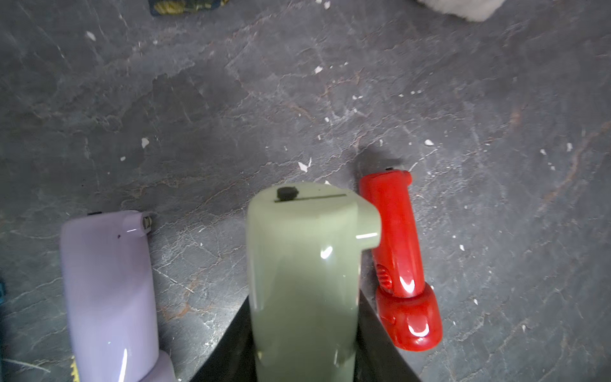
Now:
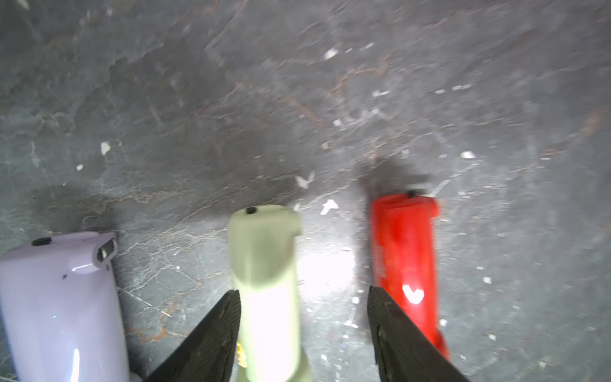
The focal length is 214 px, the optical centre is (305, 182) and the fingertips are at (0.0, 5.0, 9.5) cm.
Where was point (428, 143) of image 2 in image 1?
[398, 134]
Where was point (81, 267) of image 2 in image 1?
[131, 230]
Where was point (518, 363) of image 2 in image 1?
[502, 327]
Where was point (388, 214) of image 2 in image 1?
[374, 182]
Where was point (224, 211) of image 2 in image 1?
[240, 192]
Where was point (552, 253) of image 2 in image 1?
[509, 222]
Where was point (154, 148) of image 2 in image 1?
[185, 141]
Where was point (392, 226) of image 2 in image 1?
[377, 194]
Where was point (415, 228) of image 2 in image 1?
[395, 194]
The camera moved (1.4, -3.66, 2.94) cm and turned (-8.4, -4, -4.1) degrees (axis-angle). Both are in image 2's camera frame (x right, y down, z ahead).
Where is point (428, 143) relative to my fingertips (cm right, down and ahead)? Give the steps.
In image 1: (398, 134)
Lens distortion: small
Without the rotation = (398, 134) rotated by (8.4, 4, 4.1) degrees = (426, 105)
Parallax in y = 105 - 143 = -38 px
Pixels from centre = 105 - 182 = -77 px
Depth = (focal length * move down - pixels from centre * move ahead) / parallax = (214 * (-3.66) - (-77) * 2.94) / (-38) = (-783.24 - (-226.38)) / (-38) = -556.86 / (-38) = 14.7 cm
Right of the camera: about 8.5 cm
Down from the camera: about -2.5 cm
Offset = (right, down, depth) - fingertips = (8.5, -2.5, 14.7) - (0.0, 5.0, 9.5) = (8.5, -7.5, 5.2) cm
Between the fingers? no
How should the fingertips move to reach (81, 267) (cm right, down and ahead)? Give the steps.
In image 1: (131, 230)
Lens distortion: small
Without the rotation = (131, 230) rotated by (8.4, 4, 4.1) degrees = (155, 185)
Parallax in y = 185 - 267 = -82 px
Pixels from centre = 185 - 182 = 3 px
Depth = (focal length * move down - pixels from centre * move ahead) / parallax = (214 * (-3.66) - 3 * 2.94) / (-82) = (-783.24 - 8.82) / (-82) = -792.06 / (-82) = 9.7 cm
Right of the camera: about -10.2 cm
Down from the camera: about 3.6 cm
Offset = (right, down, depth) - fingertips = (-10.2, 3.6, 9.7) - (0.0, 5.0, 9.5) = (-10.2, -1.4, 0.2) cm
Between the fingers? no
